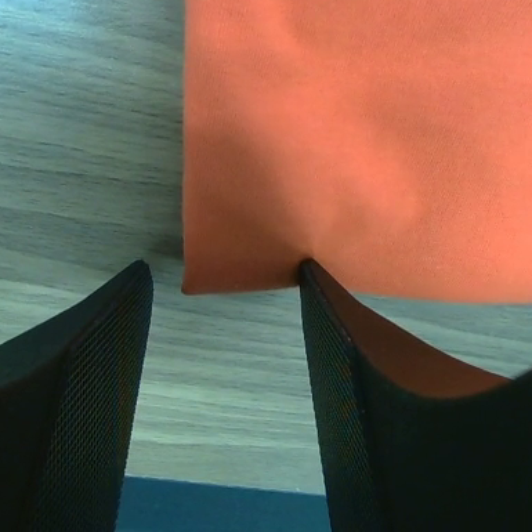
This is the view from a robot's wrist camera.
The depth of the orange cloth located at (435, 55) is 11.8 centimeters.
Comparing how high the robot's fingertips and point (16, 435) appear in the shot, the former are higher.
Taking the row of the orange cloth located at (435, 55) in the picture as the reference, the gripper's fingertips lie below it.
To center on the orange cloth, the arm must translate right.
